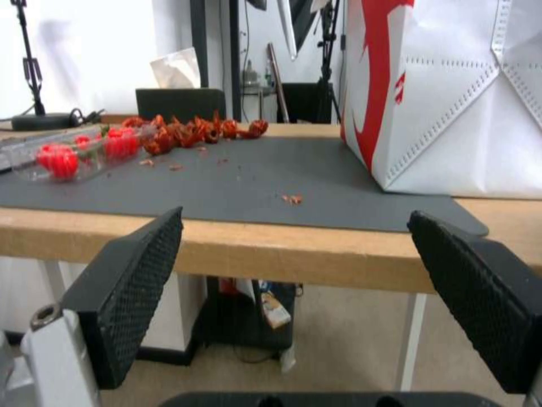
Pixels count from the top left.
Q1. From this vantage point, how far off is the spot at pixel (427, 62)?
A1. The camera is 0.246 meters from the spot at pixel (427, 62).

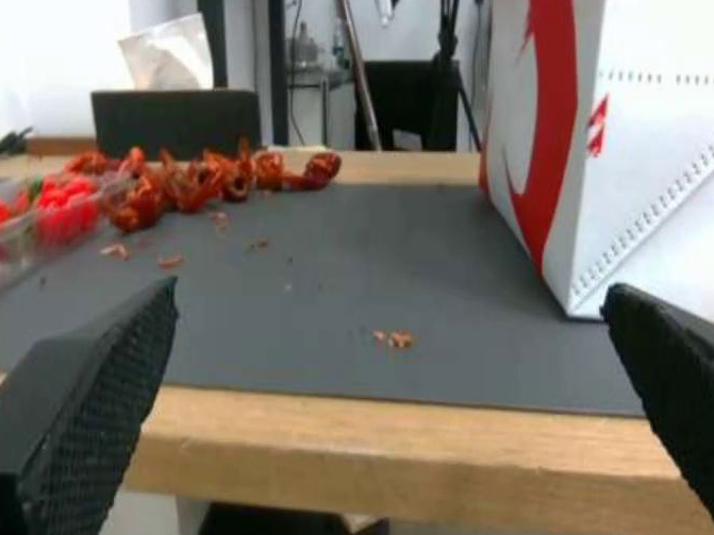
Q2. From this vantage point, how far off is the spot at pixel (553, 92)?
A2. The camera is 0.293 meters from the spot at pixel (553, 92).

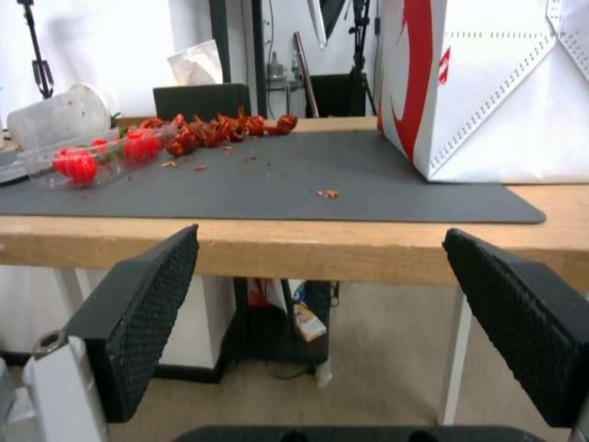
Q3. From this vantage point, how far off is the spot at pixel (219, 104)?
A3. The camera is 0.760 meters from the spot at pixel (219, 104).

